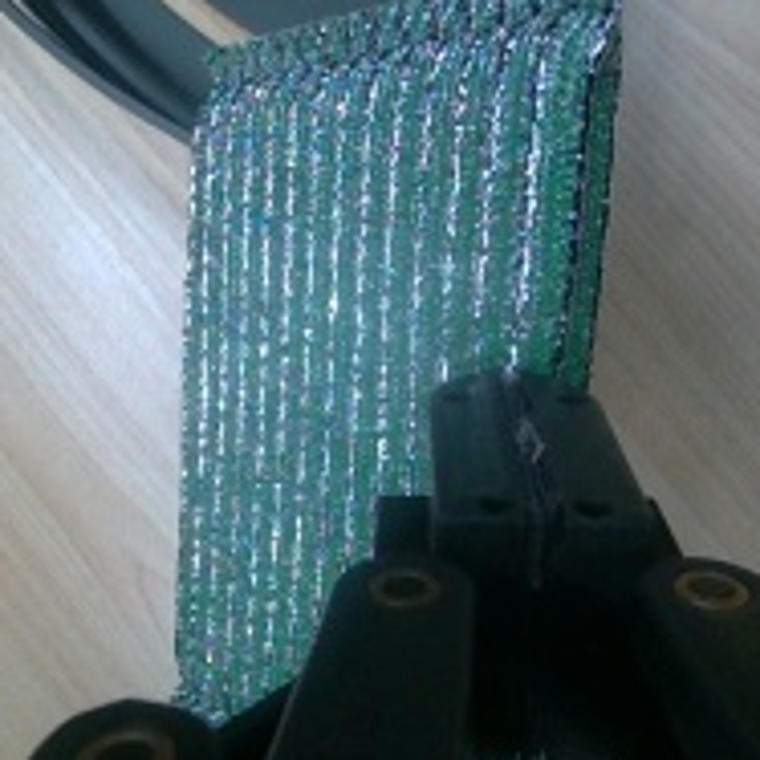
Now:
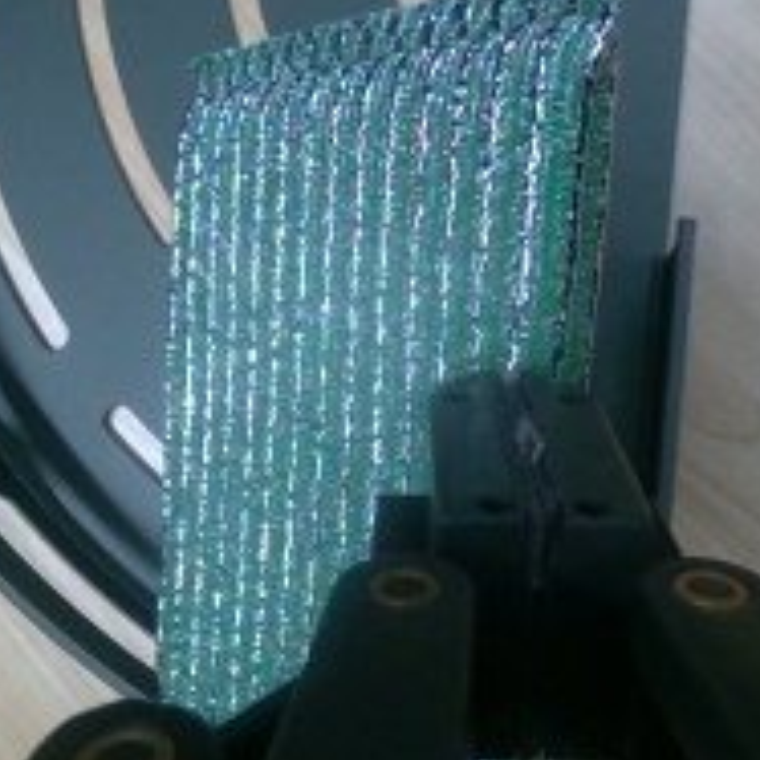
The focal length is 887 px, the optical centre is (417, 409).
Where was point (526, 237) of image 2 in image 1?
moved
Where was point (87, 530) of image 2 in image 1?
[88, 42]
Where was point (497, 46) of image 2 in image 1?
moved
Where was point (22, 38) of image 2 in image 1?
out of view
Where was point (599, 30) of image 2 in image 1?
moved
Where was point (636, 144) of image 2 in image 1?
out of view
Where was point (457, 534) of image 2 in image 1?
on the gripper
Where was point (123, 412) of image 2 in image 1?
out of view
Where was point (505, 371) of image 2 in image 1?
moved
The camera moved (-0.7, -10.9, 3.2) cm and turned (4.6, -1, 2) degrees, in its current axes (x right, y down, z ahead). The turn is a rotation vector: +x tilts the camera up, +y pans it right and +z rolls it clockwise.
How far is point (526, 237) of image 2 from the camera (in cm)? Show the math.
Match in image 1: it moved, so can't triangulate
Depth by eye ≈ 11.9 cm
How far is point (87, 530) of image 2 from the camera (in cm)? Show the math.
Match in image 1: (88, 42)
Lens distortion: small
With the camera's turn undone = (88, 42) rotated by (-4.6, 1, -2) degrees = (104, 136)
Disparity in y = 136 - 530 = -394 px
Pixels from centre = 136 - 409 = -273 px
Depth = (focal length * move down - pixels from centre * move ahead) / disparity = (887 * (-10.9) - (-273) * 3.2) / (-394) = (-9668.3 - (-873.6)) / (-394) = -8794.7 / (-394) = 22.3 cm
